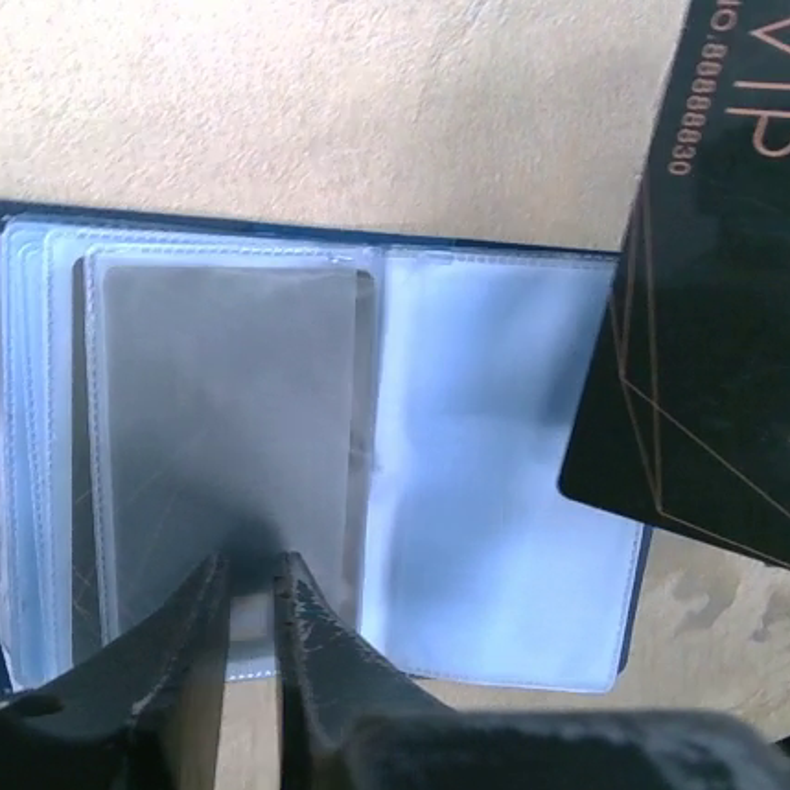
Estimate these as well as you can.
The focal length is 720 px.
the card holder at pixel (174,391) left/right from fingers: Left: 0.015 m.
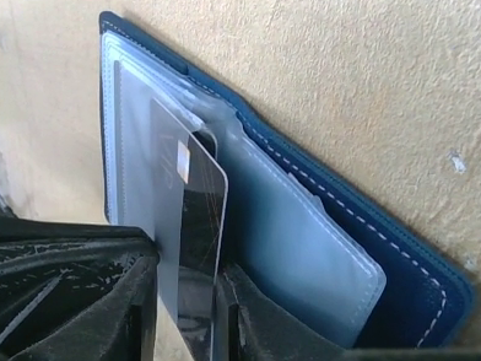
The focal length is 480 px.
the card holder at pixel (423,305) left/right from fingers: Right: 0.048 m.
